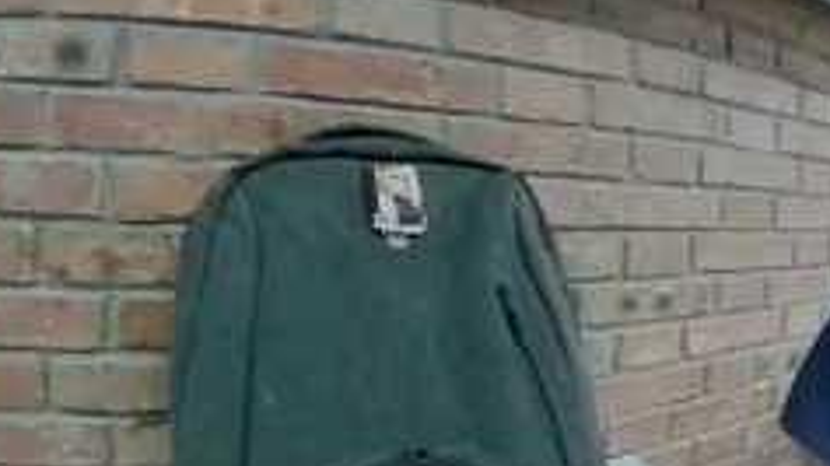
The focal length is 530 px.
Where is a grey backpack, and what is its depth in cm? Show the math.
Location: (372, 303)
Endpoints: (180, 322), (568, 298)
Size in pixels = sqrt((568 - 180)^2 + (322 - 298)^2) = 389 px
Real size ≈ 27.1 cm
Depth = focal length * real size / size in pixels = 530 * 27.1 / 389 = 36.9 cm
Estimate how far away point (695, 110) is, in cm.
63.3
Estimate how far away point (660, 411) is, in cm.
64.3
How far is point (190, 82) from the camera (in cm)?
44.2
